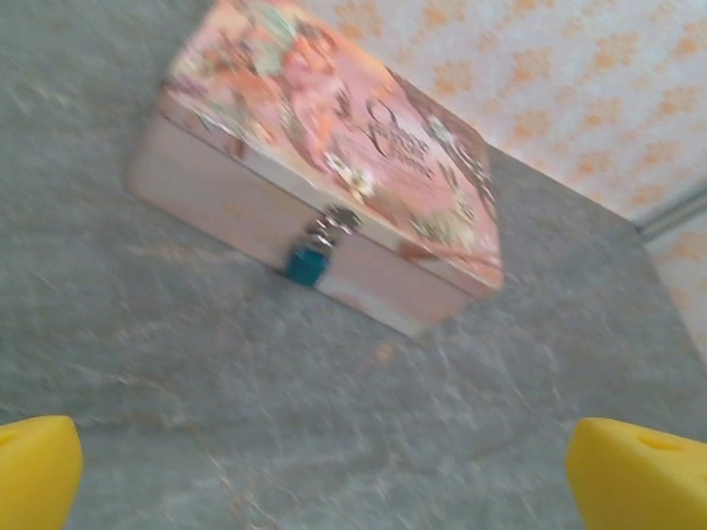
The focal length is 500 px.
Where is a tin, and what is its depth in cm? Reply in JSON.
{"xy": [335, 115], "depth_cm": 32.7}
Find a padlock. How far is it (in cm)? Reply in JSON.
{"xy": [311, 262], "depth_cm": 31.3}
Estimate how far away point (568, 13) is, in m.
0.545
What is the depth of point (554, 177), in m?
0.745
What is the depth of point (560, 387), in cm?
45.3
